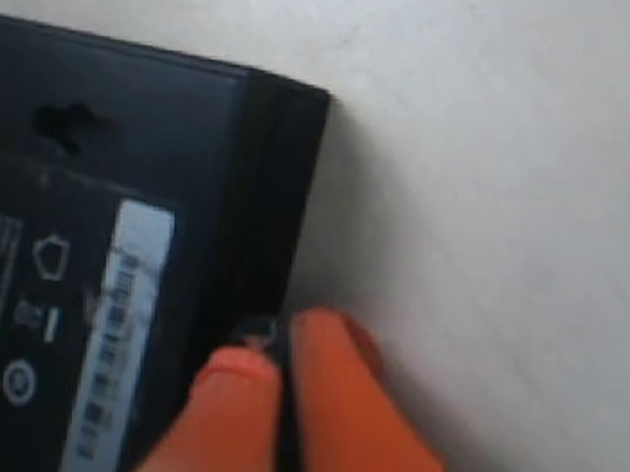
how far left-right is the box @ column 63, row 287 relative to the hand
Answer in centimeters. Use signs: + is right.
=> -2.9
